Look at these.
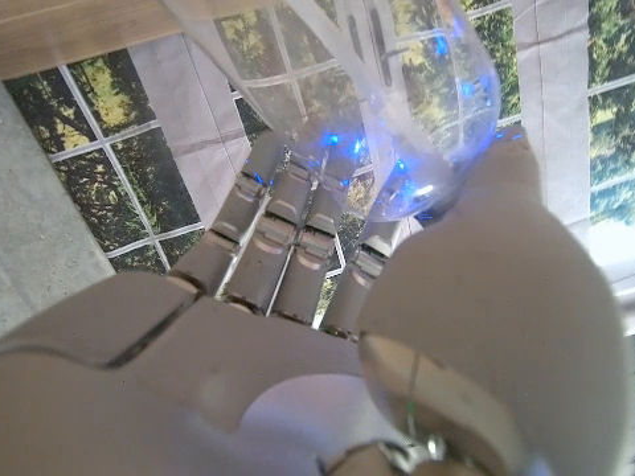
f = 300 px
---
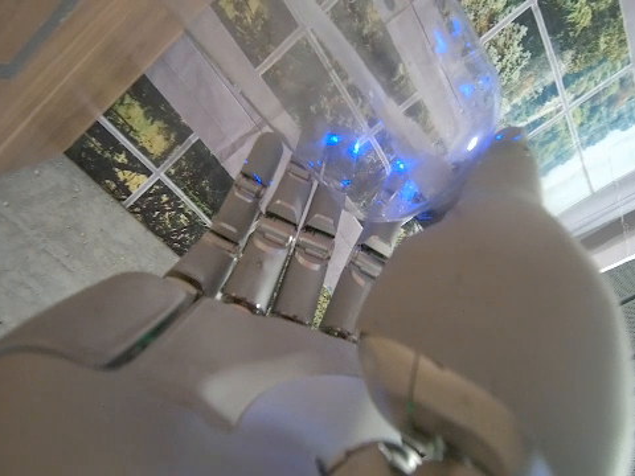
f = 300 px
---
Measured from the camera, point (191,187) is 63.4 centimetres away.
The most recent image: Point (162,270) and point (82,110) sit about 30.3 centimetres from each other.
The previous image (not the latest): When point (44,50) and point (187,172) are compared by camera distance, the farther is point (187,172).
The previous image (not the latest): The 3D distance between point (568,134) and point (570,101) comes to 6.1 centimetres.
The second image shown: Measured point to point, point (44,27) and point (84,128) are 31.0 centimetres apart.
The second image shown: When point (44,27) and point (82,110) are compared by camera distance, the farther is point (82,110).
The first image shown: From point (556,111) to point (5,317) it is 104.4 centimetres.
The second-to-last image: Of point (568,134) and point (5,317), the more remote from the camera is point (568,134).
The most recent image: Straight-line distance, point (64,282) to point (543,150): 88.6 centimetres.
